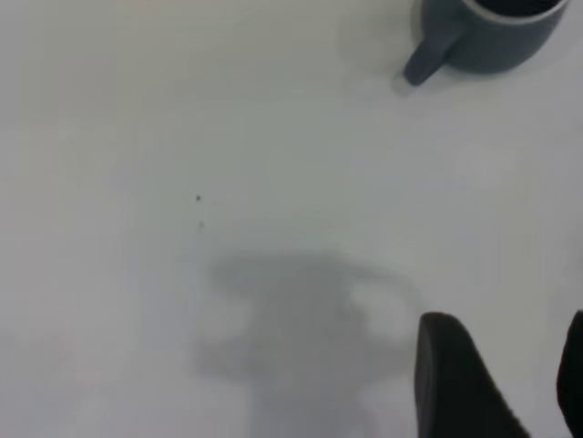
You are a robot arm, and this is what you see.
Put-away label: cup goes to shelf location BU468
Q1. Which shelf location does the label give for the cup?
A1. The label gives shelf location BU468 for the cup.

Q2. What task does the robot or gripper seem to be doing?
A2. It seems to be reaching over a white surface, perhaps to pick up the cup.

Q3. Could you tell me how far apart the spot at [167, 380] and the cup at [487, 37] really are?
A3. Around 32.7 centimeters

Q4. What is the distance between the spot at [30, 49] and the spot at [489, 337], measured point to point?
A4. Around 42.5 centimeters

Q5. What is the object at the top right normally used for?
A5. Holding drinks

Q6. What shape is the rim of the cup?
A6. Round

Q7. Which of these two is further from the camera: the spot at [291, 178], the cup at [487, 37]?
A7. The spot at [291, 178]

